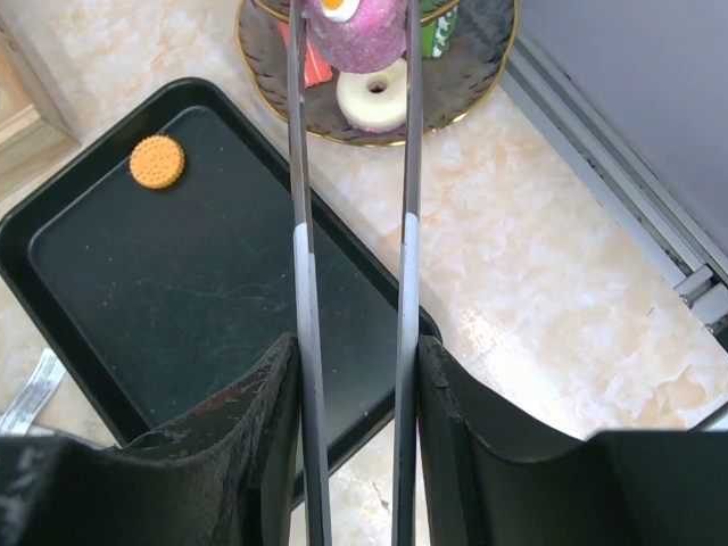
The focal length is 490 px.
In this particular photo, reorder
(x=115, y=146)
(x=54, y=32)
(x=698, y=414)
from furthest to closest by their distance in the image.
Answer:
1. (x=54, y=32)
2. (x=115, y=146)
3. (x=698, y=414)

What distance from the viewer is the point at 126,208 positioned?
442 millimetres

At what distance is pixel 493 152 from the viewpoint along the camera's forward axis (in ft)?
1.379

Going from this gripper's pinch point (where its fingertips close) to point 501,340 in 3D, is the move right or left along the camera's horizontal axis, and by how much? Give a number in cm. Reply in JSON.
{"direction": "right", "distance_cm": 10.9}

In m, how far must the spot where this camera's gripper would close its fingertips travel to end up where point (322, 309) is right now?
0.260

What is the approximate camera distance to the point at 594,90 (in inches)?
17.89

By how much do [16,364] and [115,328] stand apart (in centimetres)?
9.1

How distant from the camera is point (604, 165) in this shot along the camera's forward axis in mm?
428

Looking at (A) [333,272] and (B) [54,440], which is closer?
(B) [54,440]

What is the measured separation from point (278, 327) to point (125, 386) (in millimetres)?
135

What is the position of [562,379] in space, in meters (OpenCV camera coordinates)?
(0.155, 0.083, 0.378)

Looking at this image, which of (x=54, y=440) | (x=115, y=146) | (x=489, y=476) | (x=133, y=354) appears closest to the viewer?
(x=54, y=440)

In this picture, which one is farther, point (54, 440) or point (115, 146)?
point (115, 146)

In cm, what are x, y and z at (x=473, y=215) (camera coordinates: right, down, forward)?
(9.3, -4.8, 41.1)

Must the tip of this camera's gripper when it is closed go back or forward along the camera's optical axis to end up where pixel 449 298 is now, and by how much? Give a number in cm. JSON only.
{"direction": "forward", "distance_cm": 25.0}

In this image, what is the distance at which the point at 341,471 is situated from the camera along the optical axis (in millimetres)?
380

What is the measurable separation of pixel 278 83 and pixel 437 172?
0.534 ft

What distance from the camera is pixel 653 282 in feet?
1.265

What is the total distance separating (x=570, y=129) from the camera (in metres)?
0.437

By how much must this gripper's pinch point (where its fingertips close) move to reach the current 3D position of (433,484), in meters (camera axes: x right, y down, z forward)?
(0.015, 0.024, -0.045)

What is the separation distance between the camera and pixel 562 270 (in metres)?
0.395

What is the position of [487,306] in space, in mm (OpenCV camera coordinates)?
(100, 27, 395)

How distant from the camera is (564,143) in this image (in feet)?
1.400

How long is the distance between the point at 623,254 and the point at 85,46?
531 millimetres

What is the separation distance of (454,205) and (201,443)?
0.367m

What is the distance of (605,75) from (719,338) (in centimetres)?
24.4
